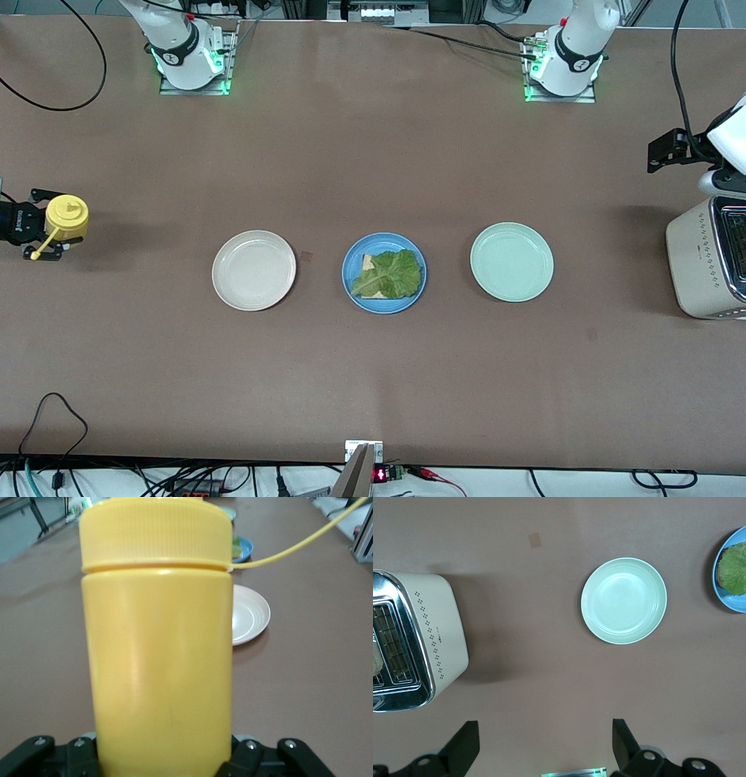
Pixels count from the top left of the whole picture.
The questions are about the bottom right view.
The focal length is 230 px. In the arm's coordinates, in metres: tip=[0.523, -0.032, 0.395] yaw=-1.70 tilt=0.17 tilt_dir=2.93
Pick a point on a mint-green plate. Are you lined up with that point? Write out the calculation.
Mint-green plate: pixel (623, 601)
Where the gripper would land: (559, 622)
Error right in the image ≈ 0.154 m
Error up in the image ≈ 0.049 m
Image right, in the arm's axes = (cos(yaw), sin(yaw)) = (cos(-1.70), sin(-1.70)) = (-0.129, -0.992)
Image up, in the arm's axes = (-sin(yaw), cos(yaw)) = (0.992, -0.129)
Move = error right · image right + error up · image up = 0.154 · (-0.129, -0.992) + 0.049 · (0.992, -0.129) = (0.029, -0.159) m
Goal = tip + move = (0.523, -0.032) + (0.029, -0.159) = (0.552, -0.191) m
Distance to move = √(0.029² + (-0.159)²) = 0.162 m
Lined up (within 0.02 m)? 0.162 ≥ 0.02, so no
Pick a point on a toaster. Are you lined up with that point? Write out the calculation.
Toaster: pixel (443, 637)
Where the gripper would land: (559, 622)
Error right in the image ≈ -0.228 m
Error up in the image ≈ -0.004 m
Image right, in the arm's axes = (cos(yaw), sin(yaw)) = (cos(-1.70), sin(-1.70)) = (-0.129, -0.992)
Image up, in the arm's axes = (-sin(yaw), cos(yaw)) = (0.992, -0.129)
Move = error right · image right + error up · image up = -0.228 · (-0.129, -0.992) + (-0.004) · (0.992, -0.129) = (0.025, 0.227) m
Goal = tip + move = (0.523, -0.032) + (0.025, 0.227) = (0.548, 0.195) m
Distance to move = √(0.025² + 0.227²) = 0.228 m
Lined up (within 0.02 m)? 0.228 ≥ 0.02, so no
